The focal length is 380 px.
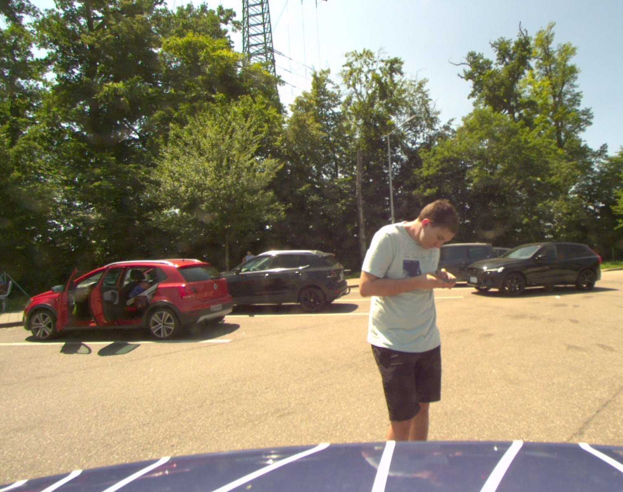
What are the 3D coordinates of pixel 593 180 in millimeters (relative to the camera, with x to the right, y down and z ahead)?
(27210, -6368, 31462)

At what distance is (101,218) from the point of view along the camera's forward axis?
928 inches

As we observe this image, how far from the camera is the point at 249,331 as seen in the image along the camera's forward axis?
8.58 meters

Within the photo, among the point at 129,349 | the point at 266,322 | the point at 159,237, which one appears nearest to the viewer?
the point at 129,349

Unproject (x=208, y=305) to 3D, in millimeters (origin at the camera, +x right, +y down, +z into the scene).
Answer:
(-1881, 1170, 7938)

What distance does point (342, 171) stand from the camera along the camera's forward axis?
29.1 metres

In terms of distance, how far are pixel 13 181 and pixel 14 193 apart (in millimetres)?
377

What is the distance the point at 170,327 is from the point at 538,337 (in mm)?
6670

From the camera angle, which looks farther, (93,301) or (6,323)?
(6,323)

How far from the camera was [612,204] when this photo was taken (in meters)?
28.5

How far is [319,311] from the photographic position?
31.6 ft

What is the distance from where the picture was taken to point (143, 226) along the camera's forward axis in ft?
74.8

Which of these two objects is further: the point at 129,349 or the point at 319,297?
the point at 319,297

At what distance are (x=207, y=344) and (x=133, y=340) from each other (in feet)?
5.82

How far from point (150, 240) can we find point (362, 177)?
13074 millimetres

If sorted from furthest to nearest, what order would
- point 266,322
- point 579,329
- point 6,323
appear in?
1. point 6,323
2. point 266,322
3. point 579,329

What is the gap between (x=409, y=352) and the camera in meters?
1.98

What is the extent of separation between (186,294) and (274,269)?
283 cm

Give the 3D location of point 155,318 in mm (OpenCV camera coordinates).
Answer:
(-2739, 1342, 7728)

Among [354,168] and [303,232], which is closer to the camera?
[303,232]

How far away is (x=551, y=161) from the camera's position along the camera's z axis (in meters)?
26.0

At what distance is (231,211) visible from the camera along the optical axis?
55.2 ft

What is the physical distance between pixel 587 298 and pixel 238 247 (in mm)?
18226
